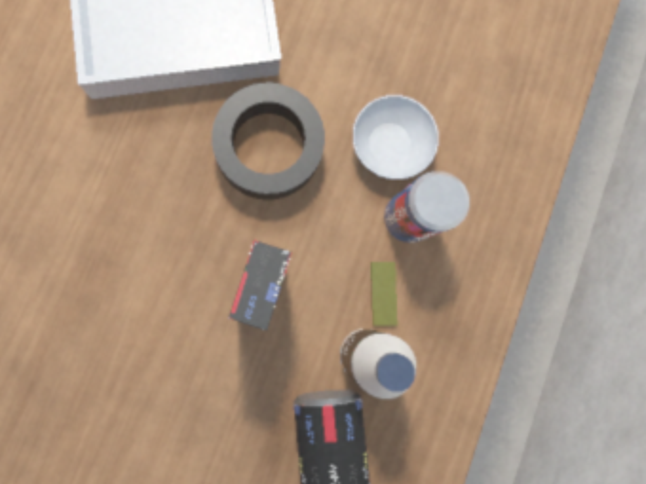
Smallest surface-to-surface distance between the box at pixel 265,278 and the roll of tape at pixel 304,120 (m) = 0.058 m
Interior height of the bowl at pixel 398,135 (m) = 0.032 m
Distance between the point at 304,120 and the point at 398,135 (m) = 0.113 m
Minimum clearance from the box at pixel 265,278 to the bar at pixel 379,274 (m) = 0.090 m
